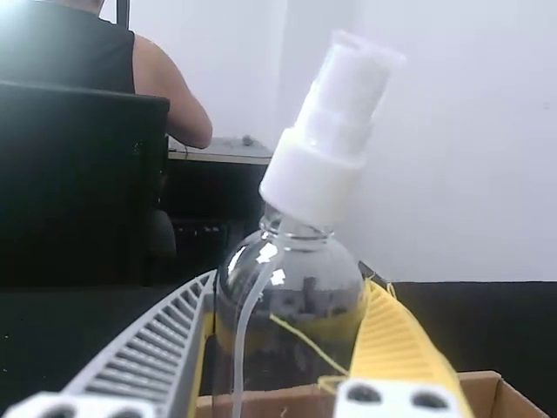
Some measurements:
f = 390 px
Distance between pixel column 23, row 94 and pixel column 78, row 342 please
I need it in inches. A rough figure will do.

16 inches

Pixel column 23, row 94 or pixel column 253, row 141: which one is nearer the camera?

pixel column 23, row 94

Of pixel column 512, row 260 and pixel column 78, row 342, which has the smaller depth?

pixel column 78, row 342

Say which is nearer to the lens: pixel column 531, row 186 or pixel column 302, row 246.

pixel column 302, row 246

